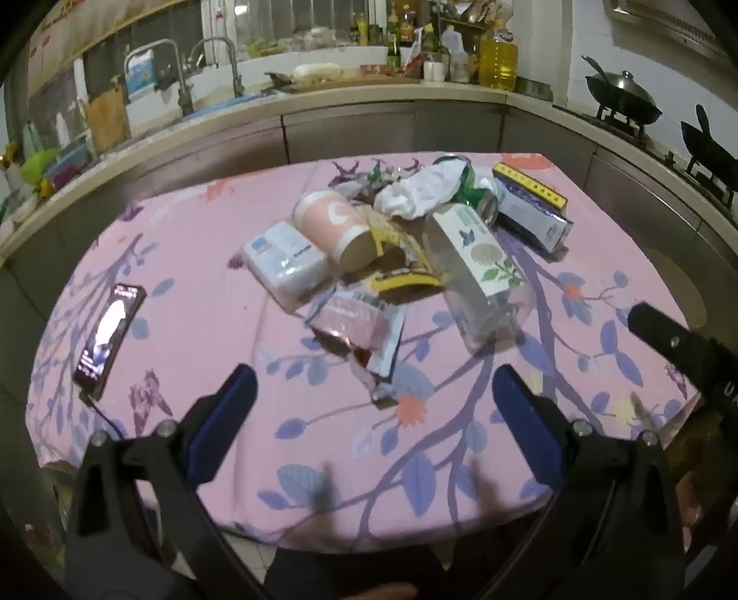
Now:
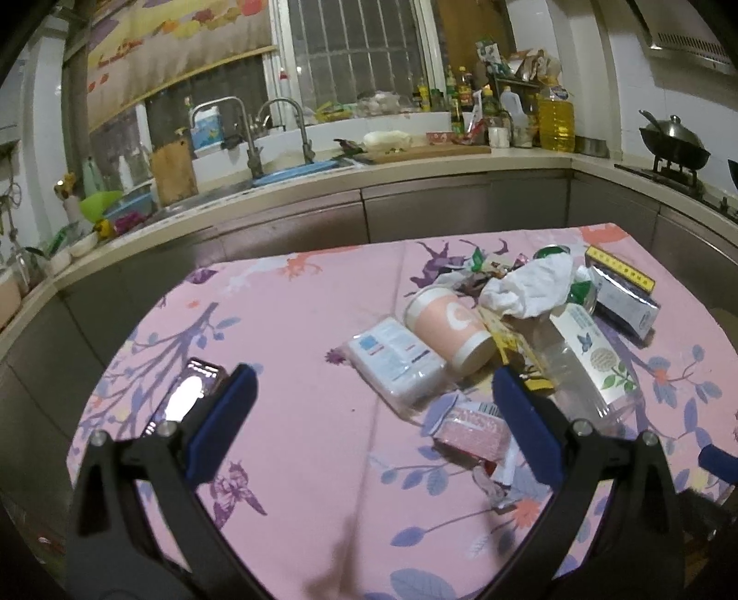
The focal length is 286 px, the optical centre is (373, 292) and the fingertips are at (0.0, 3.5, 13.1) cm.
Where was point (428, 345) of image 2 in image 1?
[312, 241]
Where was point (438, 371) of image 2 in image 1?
[319, 264]
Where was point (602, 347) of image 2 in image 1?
[487, 243]
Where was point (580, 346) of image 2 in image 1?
[462, 240]
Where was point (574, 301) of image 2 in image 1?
[464, 203]
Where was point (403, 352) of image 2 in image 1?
[288, 248]
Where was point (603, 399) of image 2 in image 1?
[482, 290]
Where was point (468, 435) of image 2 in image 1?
[341, 322]
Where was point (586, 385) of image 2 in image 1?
[467, 279]
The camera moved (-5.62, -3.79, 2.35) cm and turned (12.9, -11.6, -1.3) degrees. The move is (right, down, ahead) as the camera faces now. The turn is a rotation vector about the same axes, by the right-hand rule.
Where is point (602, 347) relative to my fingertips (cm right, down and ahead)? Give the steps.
Match in image 1: (487, 243)
Lens distortion: too large to triangulate
Estimated depth ~ 18.7 cm
Right of the camera ~ 20.1 cm
Down from the camera ~ 4.9 cm
Offset = (right, down, depth) - fingertips = (20.1, 4.9, 18.7) - (0.0, 3.5, 13.1) = (20.1, 1.4, 5.6) cm
Between the fingers? no
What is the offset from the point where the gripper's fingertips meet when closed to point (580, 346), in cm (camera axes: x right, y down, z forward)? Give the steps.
Match in image 1: (462, 240)
Lens distortion: too large to triangulate
Estimated depth ~ 19.9 cm
Right of the camera ~ 18.2 cm
Down from the camera ~ 4.7 cm
Offset = (right, down, depth) - fingertips = (18.2, 4.7, 19.9) - (0.0, 3.5, 13.1) = (18.2, 1.2, 6.8) cm
Between the fingers? no
